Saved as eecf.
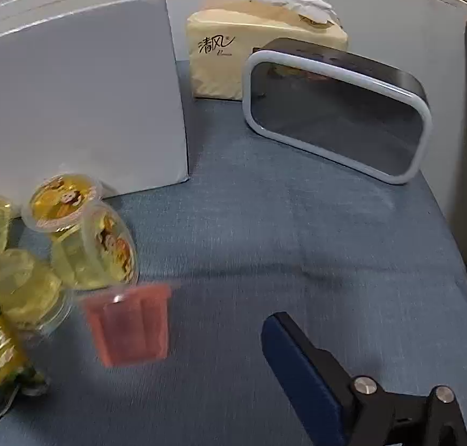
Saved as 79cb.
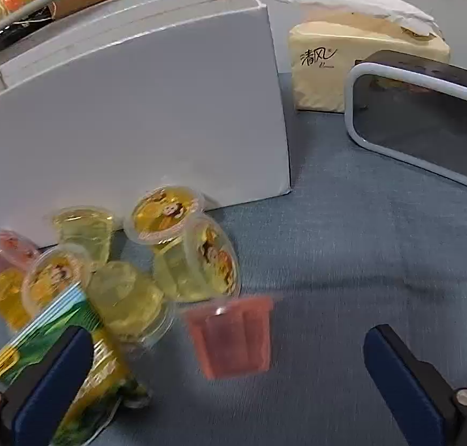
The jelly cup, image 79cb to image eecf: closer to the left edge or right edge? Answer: left edge
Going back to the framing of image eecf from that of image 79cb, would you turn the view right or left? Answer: right
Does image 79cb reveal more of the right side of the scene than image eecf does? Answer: no
